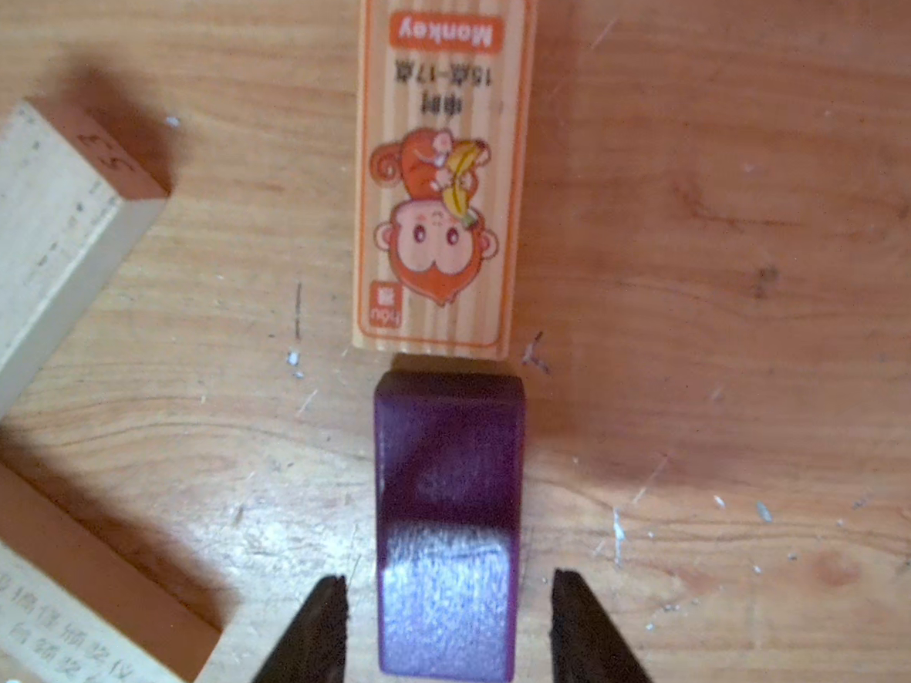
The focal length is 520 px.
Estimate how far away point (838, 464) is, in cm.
10.8
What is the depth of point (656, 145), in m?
0.098
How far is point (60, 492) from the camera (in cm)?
12.6
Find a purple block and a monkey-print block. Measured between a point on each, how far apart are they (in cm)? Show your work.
Purple block: pixel (447, 521), depth ≈ 9.5 cm
Monkey-print block: pixel (444, 162), depth ≈ 8.9 cm
Difference across the image ≈ 6.0 cm
Depth difference = 9.5 − 8.9 = 0.6 cm
Total distance = √(difference across the image² + depth difference²) = √(6.0² + 0.6²) = 6.0 cm
